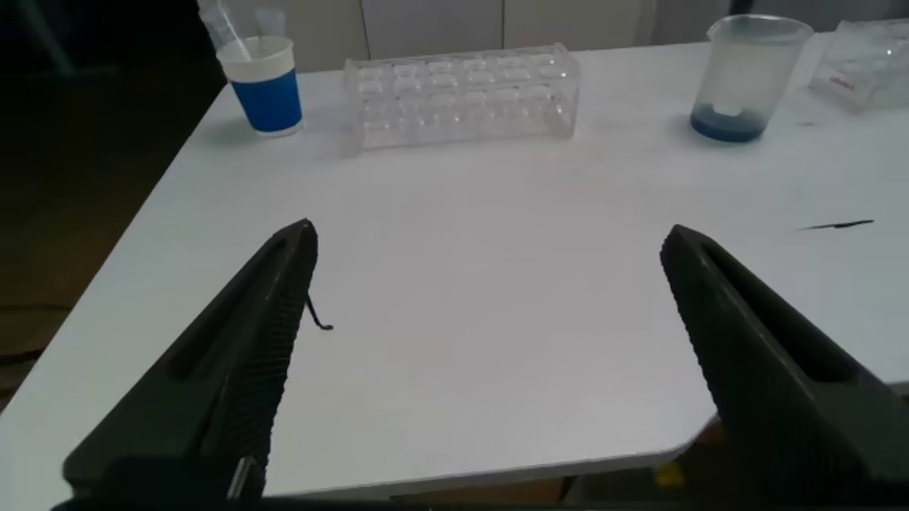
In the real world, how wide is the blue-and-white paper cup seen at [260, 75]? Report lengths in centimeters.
around 6.3 cm
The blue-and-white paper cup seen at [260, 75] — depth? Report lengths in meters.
around 0.472 m
